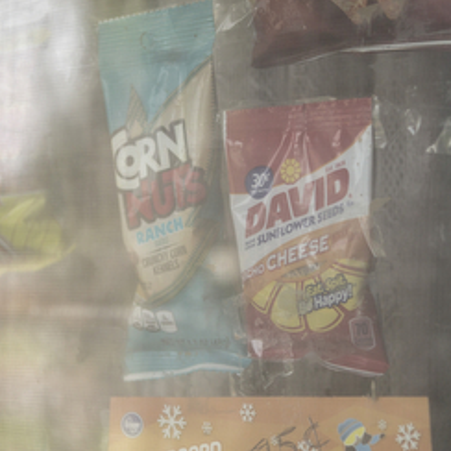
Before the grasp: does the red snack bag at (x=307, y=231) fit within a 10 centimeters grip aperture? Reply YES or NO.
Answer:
YES
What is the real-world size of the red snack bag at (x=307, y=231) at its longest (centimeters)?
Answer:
14.0
